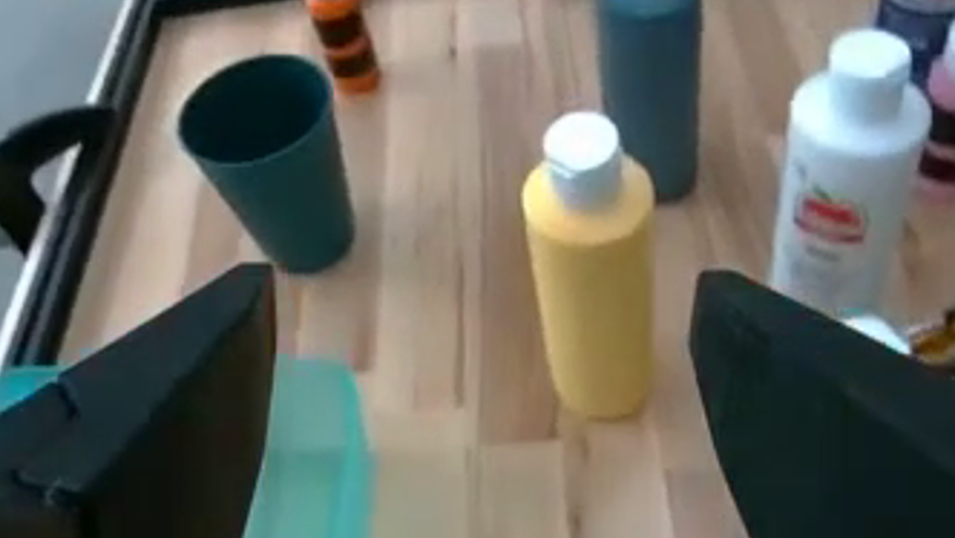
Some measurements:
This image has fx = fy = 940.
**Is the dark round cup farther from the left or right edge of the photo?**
right

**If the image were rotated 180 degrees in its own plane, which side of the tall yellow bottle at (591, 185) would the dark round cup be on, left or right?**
right

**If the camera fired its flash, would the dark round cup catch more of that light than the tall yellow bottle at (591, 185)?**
no

